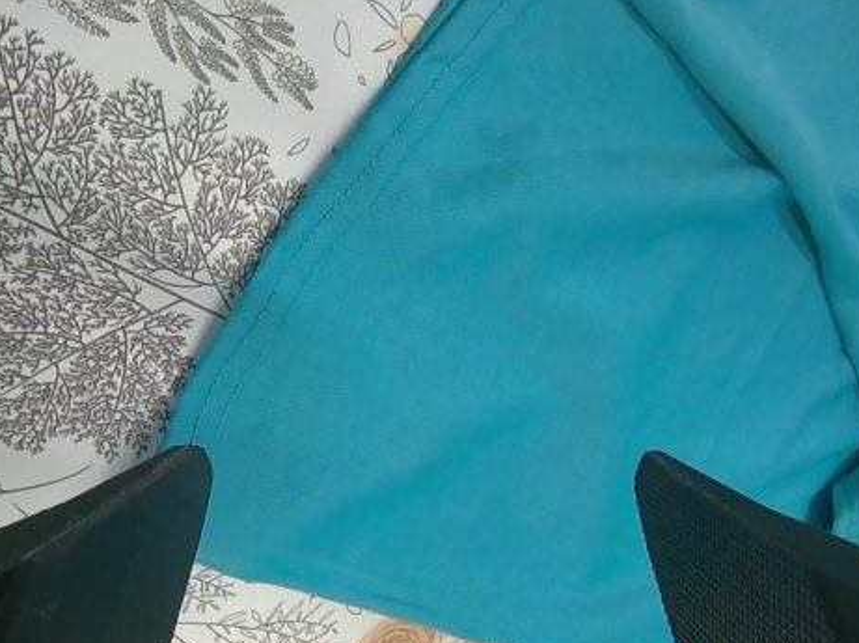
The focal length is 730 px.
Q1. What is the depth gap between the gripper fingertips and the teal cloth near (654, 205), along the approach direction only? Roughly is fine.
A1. approx. 138 millimetres

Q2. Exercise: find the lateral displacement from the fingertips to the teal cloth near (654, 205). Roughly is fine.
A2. right by 86 millimetres

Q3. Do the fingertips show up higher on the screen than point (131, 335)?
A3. no

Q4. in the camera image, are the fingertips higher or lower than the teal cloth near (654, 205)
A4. lower

